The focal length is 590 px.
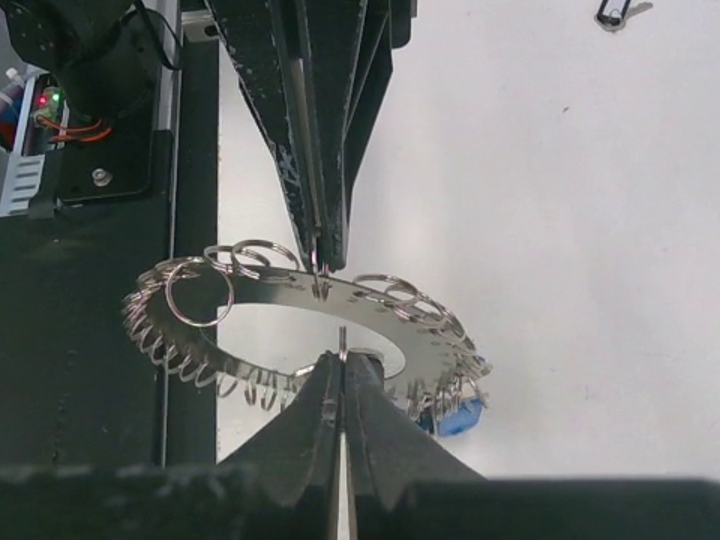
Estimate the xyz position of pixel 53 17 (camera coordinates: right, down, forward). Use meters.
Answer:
(-0.187, -0.154, 0.359)

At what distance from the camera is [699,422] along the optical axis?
0.340 metres

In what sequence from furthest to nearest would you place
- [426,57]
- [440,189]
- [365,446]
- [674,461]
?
[426,57]
[440,189]
[674,461]
[365,446]

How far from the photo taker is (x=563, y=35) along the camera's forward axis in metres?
0.498

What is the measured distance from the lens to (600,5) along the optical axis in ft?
1.685

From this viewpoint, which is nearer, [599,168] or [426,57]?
[599,168]

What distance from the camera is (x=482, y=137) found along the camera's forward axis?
17.70 inches

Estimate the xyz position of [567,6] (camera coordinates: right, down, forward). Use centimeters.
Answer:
(17.8, -22.5, 51.5)

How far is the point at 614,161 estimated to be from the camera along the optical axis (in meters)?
0.433

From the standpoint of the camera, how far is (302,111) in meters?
0.161

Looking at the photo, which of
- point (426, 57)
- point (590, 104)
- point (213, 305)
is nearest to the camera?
point (213, 305)

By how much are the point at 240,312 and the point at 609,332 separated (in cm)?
23.8

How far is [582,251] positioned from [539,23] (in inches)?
8.79

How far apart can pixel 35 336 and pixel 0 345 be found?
0.023 meters

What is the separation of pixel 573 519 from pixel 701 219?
0.439 m

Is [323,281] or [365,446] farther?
[323,281]

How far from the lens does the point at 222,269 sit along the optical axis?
0.620ft

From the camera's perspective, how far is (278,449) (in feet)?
0.284

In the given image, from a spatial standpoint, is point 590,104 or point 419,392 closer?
point 419,392

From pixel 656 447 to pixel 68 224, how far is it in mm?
415

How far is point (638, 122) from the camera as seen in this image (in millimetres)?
450

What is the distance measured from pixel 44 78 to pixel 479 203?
38.5 centimetres

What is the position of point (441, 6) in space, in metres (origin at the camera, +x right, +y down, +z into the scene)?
(0.071, -0.229, 0.522)
